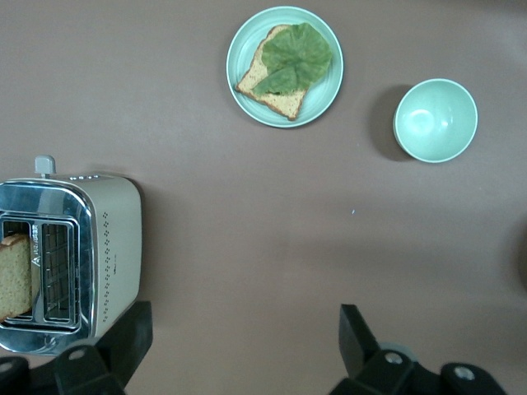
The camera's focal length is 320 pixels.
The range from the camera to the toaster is 0.435 meters.
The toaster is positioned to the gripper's left.
